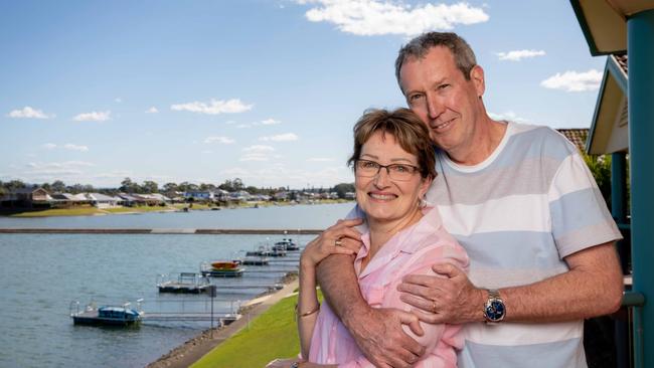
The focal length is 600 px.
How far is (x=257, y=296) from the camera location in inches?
1339

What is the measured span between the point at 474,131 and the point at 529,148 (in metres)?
0.17

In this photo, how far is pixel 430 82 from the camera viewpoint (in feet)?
5.80

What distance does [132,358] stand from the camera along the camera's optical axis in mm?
23953

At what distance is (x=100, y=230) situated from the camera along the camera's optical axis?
76.2 meters

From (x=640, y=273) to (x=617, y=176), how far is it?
746 cm

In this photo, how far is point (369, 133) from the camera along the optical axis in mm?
1735

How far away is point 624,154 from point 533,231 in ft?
29.2

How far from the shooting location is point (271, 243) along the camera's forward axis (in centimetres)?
6606

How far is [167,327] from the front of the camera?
90.8ft

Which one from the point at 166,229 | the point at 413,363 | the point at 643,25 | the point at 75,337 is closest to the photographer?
the point at 413,363

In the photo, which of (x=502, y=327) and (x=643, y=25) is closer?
(x=502, y=327)

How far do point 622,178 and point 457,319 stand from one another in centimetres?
876

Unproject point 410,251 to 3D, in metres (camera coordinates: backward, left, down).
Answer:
(-1.66, -0.23, 0.19)

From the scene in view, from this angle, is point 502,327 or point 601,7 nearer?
point 502,327

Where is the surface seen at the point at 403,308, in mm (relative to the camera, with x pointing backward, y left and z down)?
(-1546, -198, 320)

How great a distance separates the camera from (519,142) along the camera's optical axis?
5.63 feet

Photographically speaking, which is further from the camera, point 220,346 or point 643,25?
point 220,346

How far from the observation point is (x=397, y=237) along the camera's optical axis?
68.0 inches

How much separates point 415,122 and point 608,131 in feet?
31.4

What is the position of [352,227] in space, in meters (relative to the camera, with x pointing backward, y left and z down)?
(-1.91, -0.08, 0.14)

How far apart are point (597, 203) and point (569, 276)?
0.20 meters

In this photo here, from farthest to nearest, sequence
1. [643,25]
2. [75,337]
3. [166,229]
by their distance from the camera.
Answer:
[166,229] → [75,337] → [643,25]
